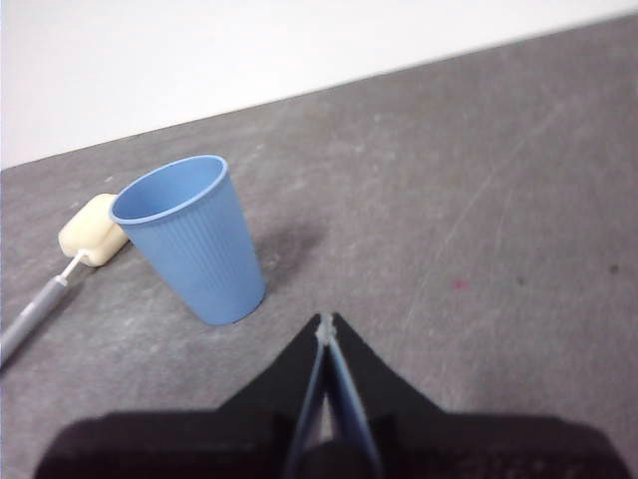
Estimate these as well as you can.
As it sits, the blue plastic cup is 10.4cm tall.
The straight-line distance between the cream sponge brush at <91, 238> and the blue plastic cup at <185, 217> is 22.5cm.
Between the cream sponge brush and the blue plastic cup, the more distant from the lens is the cream sponge brush.
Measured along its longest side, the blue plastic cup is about 12.0cm.
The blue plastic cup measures 6.8cm across.
